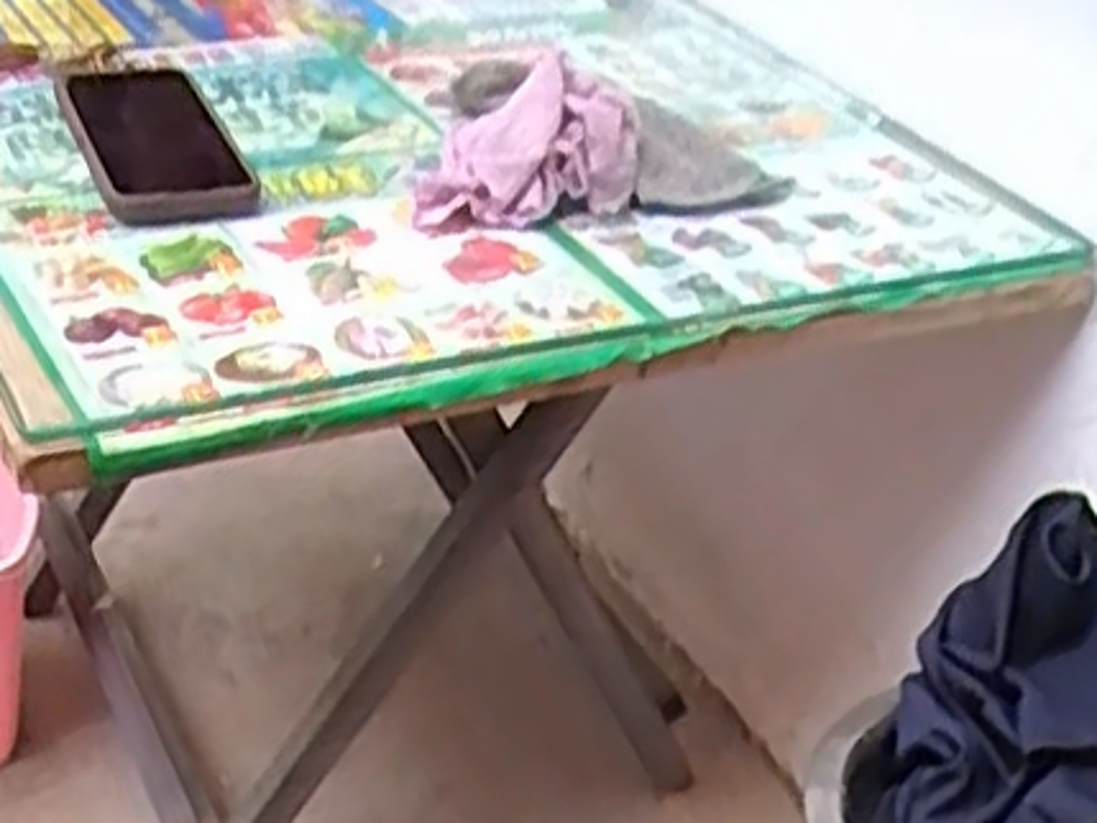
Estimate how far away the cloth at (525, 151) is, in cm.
78.7
